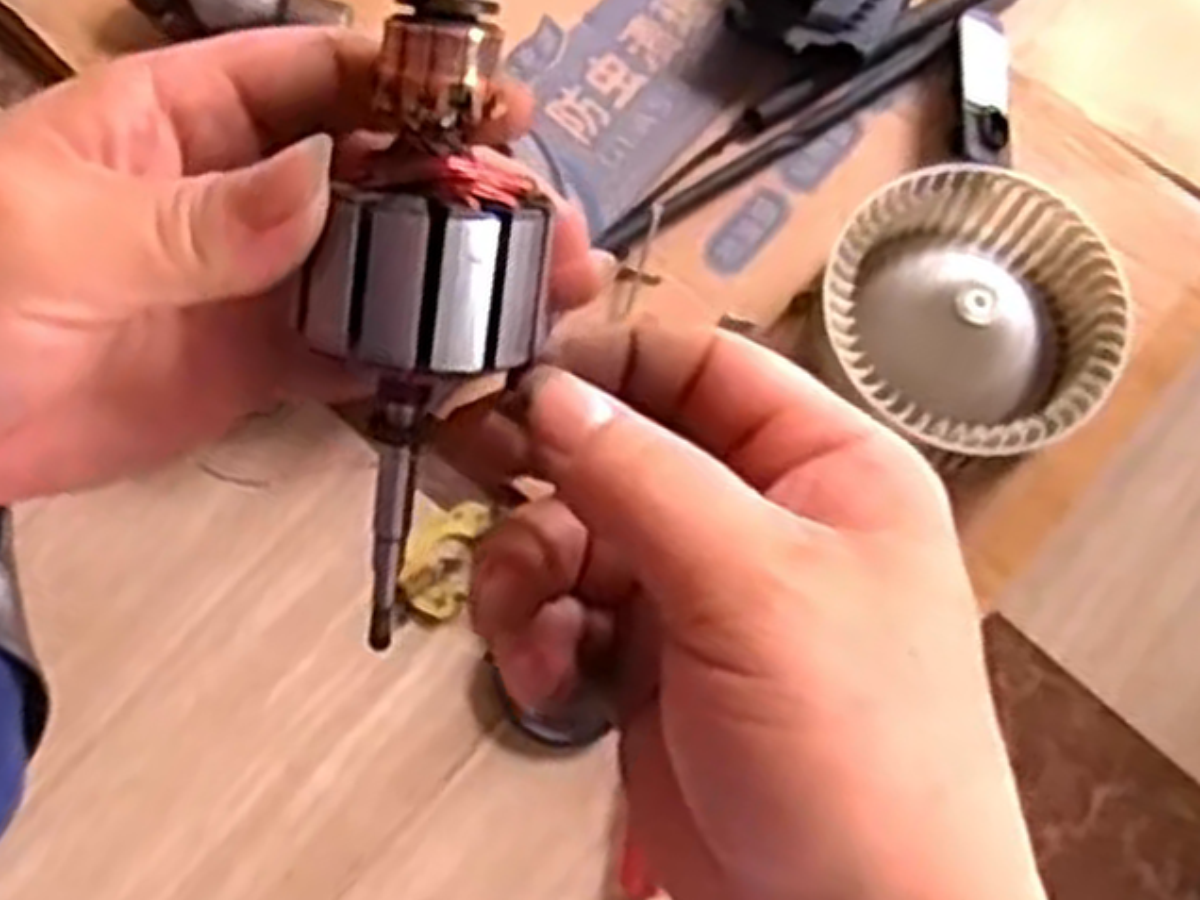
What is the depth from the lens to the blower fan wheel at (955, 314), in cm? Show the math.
Opposite edges: (815, 314), (1135, 314)
True span parallel to the image plane: about 16.3 cm
Span in the image = 1135 - 815 = 320 px
Focal length: about 1480 px
Depth = focal length * true span / span in the image = 1480 * 16.3 / 320 = 75.4 cm
